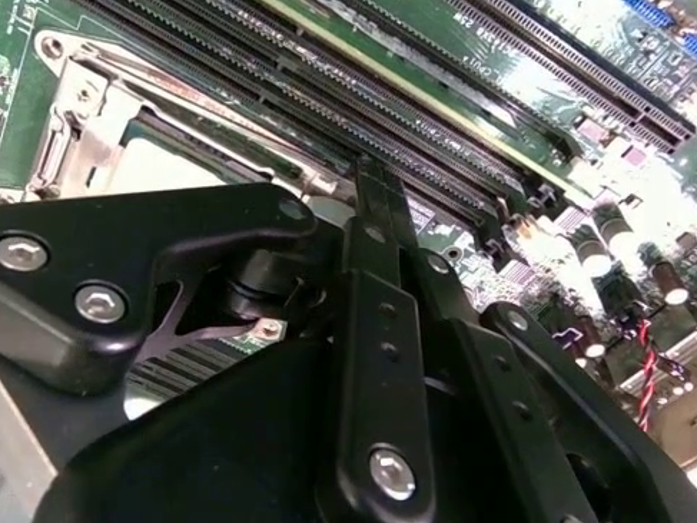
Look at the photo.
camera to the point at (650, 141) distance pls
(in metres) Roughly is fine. about 0.14 metres
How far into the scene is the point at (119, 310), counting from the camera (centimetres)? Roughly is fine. about 7 centimetres
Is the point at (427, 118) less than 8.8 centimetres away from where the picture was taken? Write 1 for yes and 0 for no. 0
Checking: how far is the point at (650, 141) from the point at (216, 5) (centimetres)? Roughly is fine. about 11 centimetres
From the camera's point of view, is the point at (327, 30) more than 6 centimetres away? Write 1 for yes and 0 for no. 1
